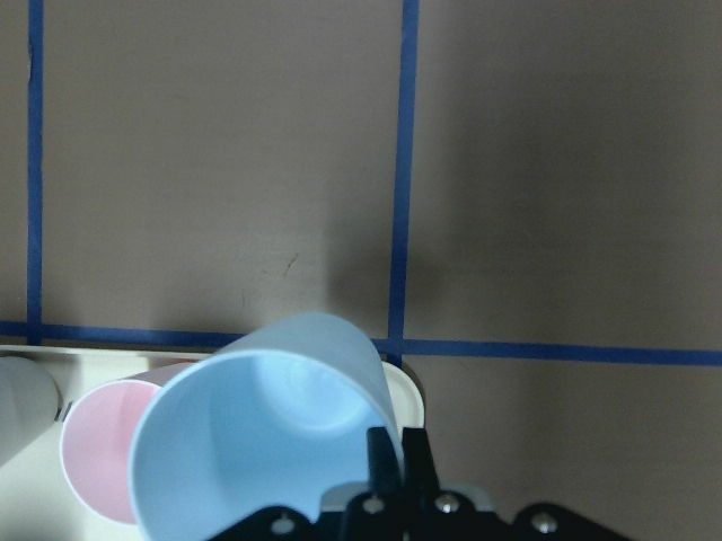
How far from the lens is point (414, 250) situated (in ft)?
1.08

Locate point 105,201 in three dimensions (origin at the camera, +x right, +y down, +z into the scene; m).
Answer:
(-0.166, -0.046, 0.336)

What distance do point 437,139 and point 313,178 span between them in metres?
0.08

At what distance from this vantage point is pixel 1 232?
1.111 ft

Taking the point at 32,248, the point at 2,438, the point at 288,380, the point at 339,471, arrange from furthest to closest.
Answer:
the point at 32,248
the point at 2,438
the point at 288,380
the point at 339,471

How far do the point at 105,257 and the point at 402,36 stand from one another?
0.23 m

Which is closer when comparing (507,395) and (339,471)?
(339,471)

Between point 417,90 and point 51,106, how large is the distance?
0.766ft

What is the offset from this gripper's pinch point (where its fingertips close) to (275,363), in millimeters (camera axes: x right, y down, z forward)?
(-48, -20, 53)

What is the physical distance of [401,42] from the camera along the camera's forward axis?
0.32m

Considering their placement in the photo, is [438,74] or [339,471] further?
[438,74]

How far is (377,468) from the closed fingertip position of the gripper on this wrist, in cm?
3.0

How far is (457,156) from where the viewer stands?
0.33 m

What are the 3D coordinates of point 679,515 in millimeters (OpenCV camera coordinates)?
(203, 156, 335)

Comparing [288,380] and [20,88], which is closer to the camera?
[288,380]

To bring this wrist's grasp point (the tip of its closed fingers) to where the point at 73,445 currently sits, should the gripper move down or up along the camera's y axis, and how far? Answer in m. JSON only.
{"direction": "down", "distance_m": 0.030}

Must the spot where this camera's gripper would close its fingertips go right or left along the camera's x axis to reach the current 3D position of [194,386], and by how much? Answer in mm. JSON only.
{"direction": "left", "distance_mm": 68}

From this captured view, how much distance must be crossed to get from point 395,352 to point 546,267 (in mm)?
109

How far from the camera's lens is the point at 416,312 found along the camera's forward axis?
333 millimetres

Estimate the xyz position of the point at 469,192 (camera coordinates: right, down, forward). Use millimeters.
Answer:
(66, -50, 327)

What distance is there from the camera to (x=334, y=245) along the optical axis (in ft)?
1.09

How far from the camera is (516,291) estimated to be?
0.33 metres

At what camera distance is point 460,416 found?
33.6cm

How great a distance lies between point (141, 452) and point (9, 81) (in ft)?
0.99

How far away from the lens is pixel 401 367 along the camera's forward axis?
33.6cm

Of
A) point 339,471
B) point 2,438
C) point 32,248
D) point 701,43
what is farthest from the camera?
point 32,248

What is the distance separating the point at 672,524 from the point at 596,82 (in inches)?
11.22
